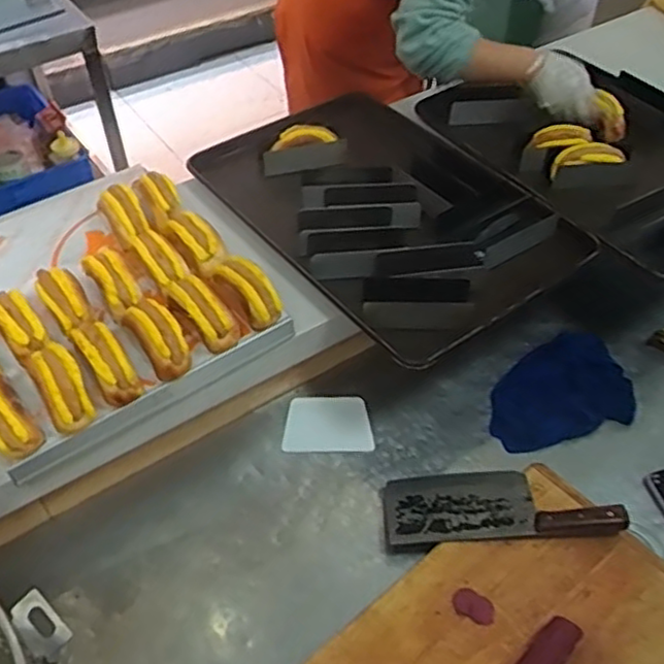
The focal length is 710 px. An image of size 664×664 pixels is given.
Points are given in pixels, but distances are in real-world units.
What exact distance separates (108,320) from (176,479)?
23.9 centimetres

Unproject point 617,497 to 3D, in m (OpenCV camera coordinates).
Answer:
(0.390, 0.226, 0.966)

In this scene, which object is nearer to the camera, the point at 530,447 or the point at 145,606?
the point at 145,606

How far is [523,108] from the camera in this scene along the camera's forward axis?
1.300 meters

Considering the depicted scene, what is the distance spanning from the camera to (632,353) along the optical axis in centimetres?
113.1

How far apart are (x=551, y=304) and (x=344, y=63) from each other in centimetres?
65.2

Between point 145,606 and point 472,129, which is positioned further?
point 472,129

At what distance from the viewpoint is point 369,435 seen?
1024mm

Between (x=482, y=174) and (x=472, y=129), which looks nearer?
(x=482, y=174)

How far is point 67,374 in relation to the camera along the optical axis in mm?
816

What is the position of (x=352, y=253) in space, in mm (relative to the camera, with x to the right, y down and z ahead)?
(29, -114, 1026)

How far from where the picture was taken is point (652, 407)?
1069mm

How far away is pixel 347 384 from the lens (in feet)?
3.577

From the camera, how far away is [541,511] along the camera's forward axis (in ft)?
2.982

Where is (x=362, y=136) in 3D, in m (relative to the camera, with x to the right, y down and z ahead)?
(0.054, -0.346, 1.252)

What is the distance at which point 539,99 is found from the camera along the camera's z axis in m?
1.262

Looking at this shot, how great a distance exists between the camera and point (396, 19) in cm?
120.7

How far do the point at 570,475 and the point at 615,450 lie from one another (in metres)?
0.097

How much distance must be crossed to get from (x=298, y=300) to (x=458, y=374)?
10.87 inches

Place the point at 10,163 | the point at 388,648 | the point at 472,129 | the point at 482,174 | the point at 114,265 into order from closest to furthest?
the point at 388,648 → the point at 114,265 → the point at 482,174 → the point at 472,129 → the point at 10,163

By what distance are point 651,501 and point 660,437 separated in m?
0.108

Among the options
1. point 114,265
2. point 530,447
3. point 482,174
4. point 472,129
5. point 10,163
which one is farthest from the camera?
point 10,163

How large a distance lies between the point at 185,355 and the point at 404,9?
28.66 inches
